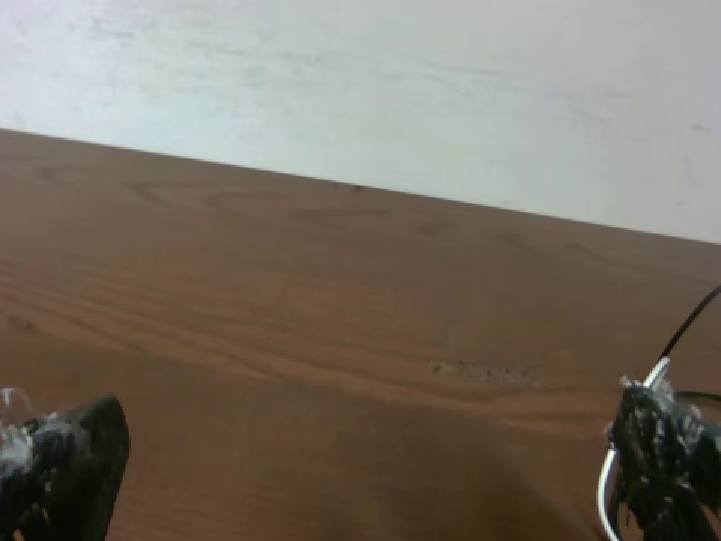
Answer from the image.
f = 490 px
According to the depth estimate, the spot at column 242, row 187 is 56.9 centimeters from the camera.
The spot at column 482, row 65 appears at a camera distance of 51.1 centimeters.
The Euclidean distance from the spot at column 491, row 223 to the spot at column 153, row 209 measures 37.0 centimeters.
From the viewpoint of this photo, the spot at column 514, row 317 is 41.5 centimeters away.
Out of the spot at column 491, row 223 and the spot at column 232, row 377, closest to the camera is the spot at column 232, row 377.
